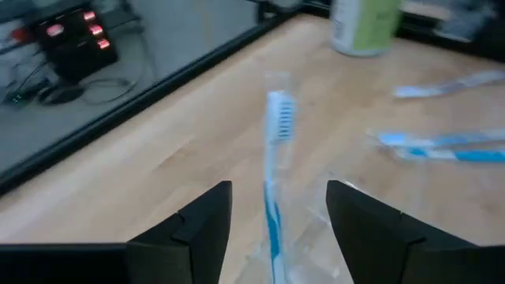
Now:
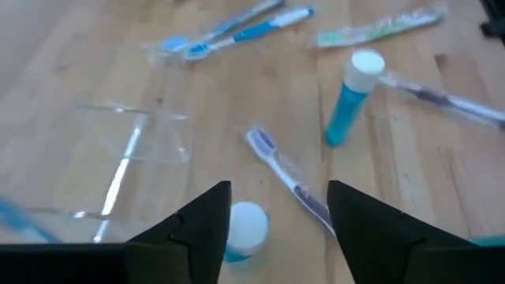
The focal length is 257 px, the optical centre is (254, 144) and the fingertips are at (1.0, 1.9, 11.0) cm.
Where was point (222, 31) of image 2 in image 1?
[445, 145]
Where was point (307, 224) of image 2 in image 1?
out of view
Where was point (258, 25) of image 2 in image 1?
[485, 152]
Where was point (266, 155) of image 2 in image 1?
out of view
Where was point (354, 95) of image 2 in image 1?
out of view
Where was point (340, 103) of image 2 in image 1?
out of view
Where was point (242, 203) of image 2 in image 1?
out of view
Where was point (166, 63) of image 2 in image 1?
[380, 152]
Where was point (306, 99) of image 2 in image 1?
out of view
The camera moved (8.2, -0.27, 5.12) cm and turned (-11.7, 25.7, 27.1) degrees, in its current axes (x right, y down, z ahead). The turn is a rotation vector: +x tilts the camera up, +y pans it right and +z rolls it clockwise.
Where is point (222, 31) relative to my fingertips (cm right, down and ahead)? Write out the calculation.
In image 1: (445, 145)
Lens distortion: small
Corrected for the turn = (445, 145) rotated by (11.7, -25.7, -27.1) degrees = (283, 46)
Parallax in x = 283 - 222 = 61 px
Pixels from centre = 283 - 254 = 29 px
Depth = (focal length × move right - pixels from centre × move ahead) / parallax = (257 × 8.2 - 29 × 5.12) / 61 = (2107.4 - 148.48) / 61 = 1958.92 / 61 = 32.1 cm
Right of the camera = (x - centre x) × depth / focal length = (222 - 254) × 32.1 / 257 = -4.0 cm
Down from the camera = (y - centre y) × depth / focal length = (31 - 144) × 32.1 / 257 = -14.1 cm
Offset = (right, down, depth) - fingertips = (-4.0, -14.1, 32.1) - (1.0, 1.9, 11.0) = (-5.0, -16.0, 21.1) cm
Between the fingers? no
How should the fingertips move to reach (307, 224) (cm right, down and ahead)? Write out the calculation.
In image 1: out of view, so can't triangulate
Depth ≈ 20.9 cm
Right of the camera = (x - centre x) × depth / focal length = (307 - 254) × 20.9 / 257 = 4.3 cm
Down from the camera = (y - centre y) × depth / focal length = (224 - 144) × 20.9 / 257 = 6.5 cm
Offset = (right, down, depth) - fingertips = (4.3, 6.5, 20.9) - (1.0, 1.9, 11.0) = (3.3, 4.6, 9.9) cm
Between the fingers? no
